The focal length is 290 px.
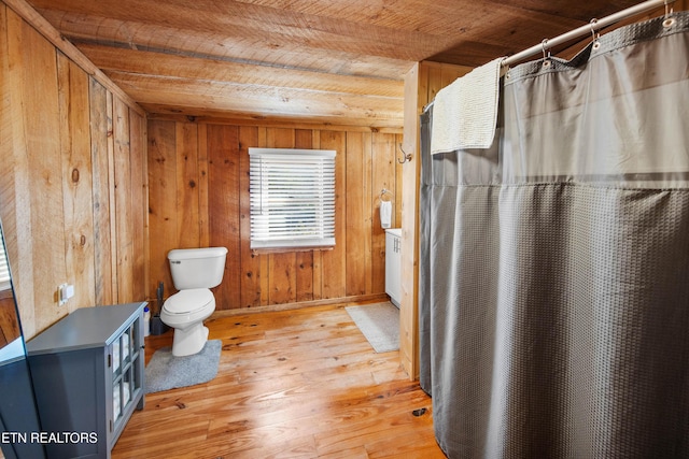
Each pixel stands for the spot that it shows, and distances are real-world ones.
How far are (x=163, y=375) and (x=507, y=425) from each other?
2217 mm

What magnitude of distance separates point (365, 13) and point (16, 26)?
4.94 feet

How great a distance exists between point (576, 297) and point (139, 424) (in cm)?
229

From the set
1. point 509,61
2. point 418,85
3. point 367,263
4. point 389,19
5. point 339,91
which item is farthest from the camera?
point 367,263

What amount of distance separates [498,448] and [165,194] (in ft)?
10.7

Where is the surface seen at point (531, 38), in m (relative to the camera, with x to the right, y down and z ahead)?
(1.05, -1.08, 1.62)

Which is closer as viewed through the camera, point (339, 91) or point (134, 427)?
point (134, 427)

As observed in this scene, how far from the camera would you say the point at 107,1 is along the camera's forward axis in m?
1.24

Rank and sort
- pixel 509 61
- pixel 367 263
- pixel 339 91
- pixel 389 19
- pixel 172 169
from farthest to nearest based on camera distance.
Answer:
pixel 367 263 > pixel 172 169 > pixel 339 91 > pixel 389 19 > pixel 509 61

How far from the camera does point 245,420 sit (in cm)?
170

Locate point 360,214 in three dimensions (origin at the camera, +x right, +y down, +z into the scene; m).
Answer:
(0.19, -0.18, 3.50)

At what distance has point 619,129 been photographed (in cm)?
82

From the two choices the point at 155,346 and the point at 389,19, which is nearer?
the point at 389,19

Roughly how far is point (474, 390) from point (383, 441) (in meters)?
0.61

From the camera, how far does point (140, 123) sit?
2719 mm

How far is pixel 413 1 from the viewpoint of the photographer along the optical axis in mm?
1277

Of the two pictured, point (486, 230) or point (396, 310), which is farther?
point (396, 310)

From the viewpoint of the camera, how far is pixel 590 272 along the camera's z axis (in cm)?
92

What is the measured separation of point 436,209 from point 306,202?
1.95m

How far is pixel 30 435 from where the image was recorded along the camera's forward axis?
1.22m

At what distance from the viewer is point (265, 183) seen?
123 inches

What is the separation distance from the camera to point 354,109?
276cm

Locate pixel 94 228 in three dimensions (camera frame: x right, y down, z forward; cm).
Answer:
(-164, -1, 189)
